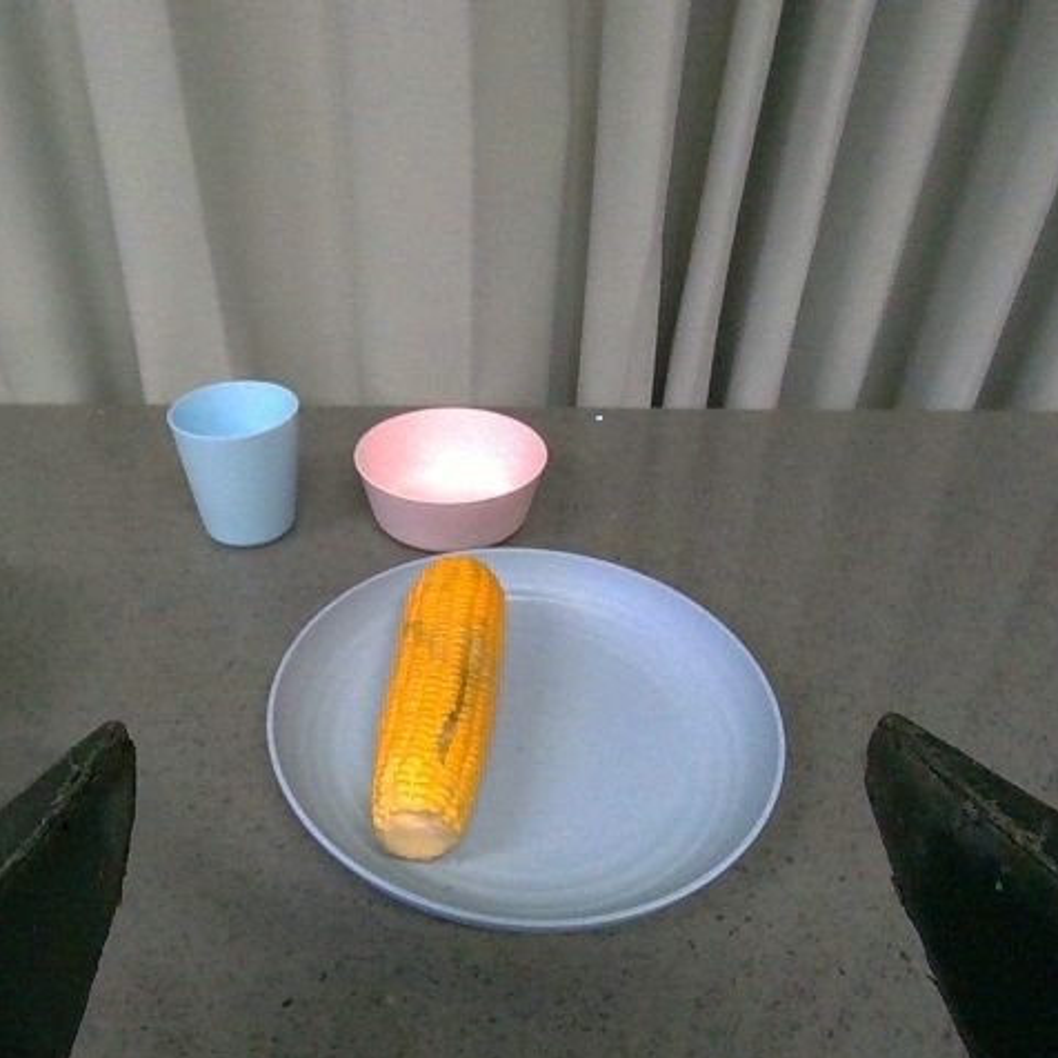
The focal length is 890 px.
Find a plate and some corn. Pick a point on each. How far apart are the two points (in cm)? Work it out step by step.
Plate: at (634, 772), depth ≈ 39.1 cm
Corn: at (441, 699), depth ≈ 36.8 cm
Difference across the image ≈ 9.4 cm
Depth difference = 39.1 - 36.8 = 2.3 cm
Distance = √(difference across the image² + depth difference²) = √(9.4² + 2.3²) = 9.7 cm
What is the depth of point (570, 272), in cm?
67.7
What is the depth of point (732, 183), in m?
0.599
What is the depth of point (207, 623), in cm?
49.2
